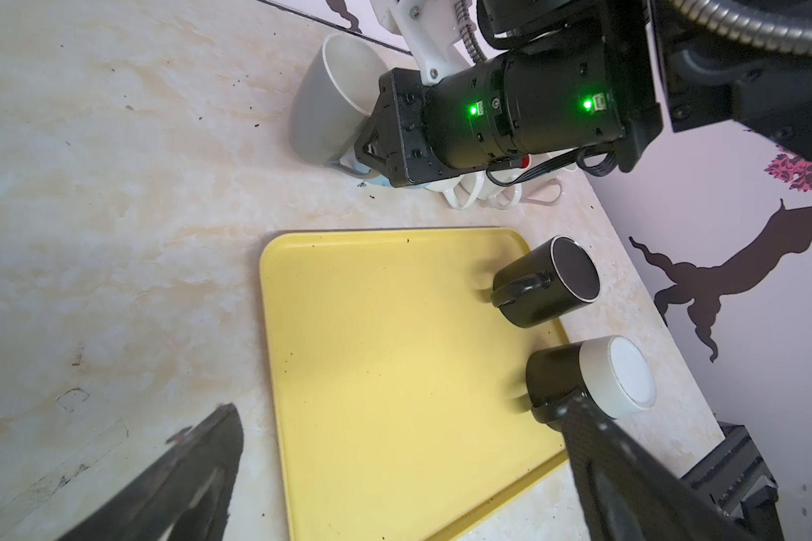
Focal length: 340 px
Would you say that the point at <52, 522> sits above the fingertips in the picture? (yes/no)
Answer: No
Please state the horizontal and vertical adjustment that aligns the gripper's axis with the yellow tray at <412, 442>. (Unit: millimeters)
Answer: Right by 11 mm / down by 209 mm
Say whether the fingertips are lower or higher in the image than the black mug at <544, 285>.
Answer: Lower
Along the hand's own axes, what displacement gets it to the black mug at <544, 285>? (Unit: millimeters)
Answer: Right by 158 mm / down by 129 mm / forward by 248 mm
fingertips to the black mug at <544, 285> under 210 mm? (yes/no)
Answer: No
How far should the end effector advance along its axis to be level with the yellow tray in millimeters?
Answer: 133 mm
